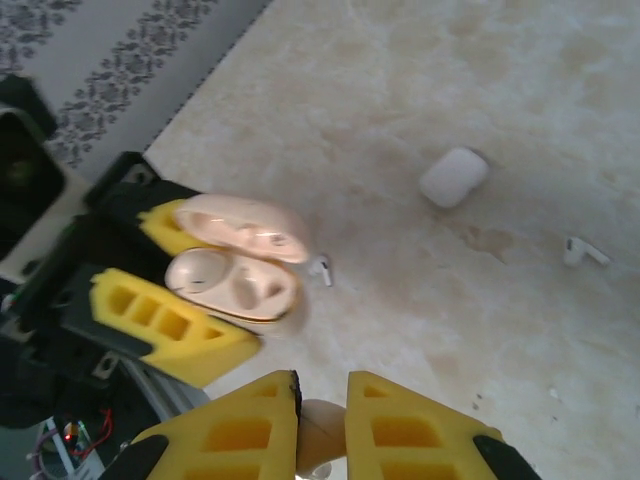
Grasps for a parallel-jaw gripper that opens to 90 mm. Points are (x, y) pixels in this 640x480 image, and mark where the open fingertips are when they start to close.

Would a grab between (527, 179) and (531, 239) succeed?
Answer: No

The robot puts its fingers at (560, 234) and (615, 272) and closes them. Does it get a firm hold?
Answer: Yes

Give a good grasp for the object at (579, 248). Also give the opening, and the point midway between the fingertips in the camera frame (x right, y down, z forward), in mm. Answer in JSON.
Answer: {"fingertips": [[564, 223], [589, 283]], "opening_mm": 53, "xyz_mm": [204, 6, 309]}

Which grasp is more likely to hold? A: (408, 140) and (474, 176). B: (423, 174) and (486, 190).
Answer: B

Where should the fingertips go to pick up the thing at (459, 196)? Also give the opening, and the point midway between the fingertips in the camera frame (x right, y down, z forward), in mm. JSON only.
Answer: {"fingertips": [[430, 165], [480, 199]], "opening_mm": 64, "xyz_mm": [129, -60, 377]}

